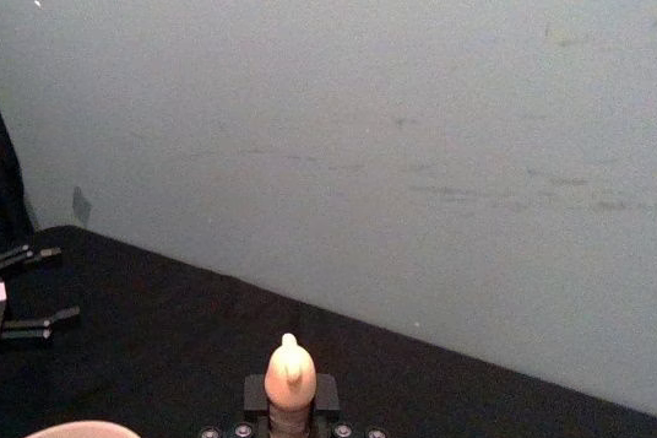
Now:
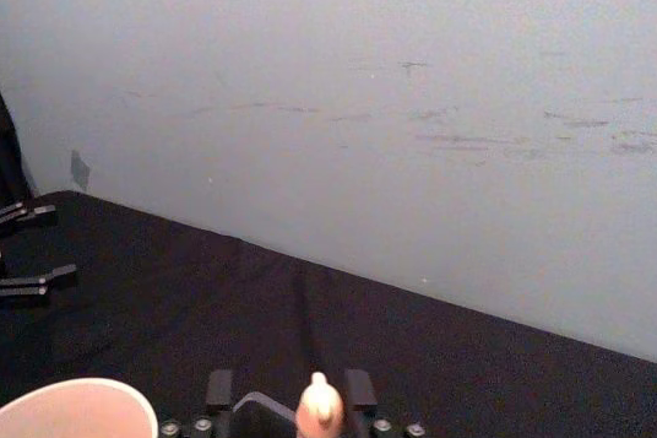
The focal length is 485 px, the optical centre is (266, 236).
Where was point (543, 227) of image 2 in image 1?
[530, 276]
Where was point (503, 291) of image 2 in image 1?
[493, 336]
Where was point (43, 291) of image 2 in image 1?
[47, 334]
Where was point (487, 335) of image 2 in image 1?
[478, 380]
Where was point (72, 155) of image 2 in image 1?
[75, 191]
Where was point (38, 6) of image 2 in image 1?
[48, 51]
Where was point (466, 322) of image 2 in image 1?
[458, 366]
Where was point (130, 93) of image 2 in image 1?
[134, 136]
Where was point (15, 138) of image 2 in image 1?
[18, 173]
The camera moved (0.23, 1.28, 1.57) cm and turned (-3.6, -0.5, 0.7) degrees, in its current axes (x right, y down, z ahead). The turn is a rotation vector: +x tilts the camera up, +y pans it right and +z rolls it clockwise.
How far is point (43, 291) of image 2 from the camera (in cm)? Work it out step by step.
Match in image 1: (47, 334)
Lens distortion: small
With the camera's turn undone = (47, 334) rotated by (3.6, 0.5, -0.7) degrees = (55, 305)
Disparity in y = 305 - 291 = 14 px
Pixels from centre = 305 - 236 = 69 px
Depth = (focal length * move down - pixels from centre * move ahead) / disparity = (485 * 1.28 - 69 * 1.57) / 14 = (620.8 - 108.33) / 14 = 512.47 / 14 = 36.6 cm
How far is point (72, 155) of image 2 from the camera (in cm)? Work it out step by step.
Match in image 1: (75, 191)
Lens distortion: small
With the camera's turn undone = (75, 191) rotated by (3.6, 0.5, -0.7) degrees = (78, 163)
Disparity in y = 163 - 155 = 8 px, too small to triangulate
Estimated depth ~ 82.3 cm
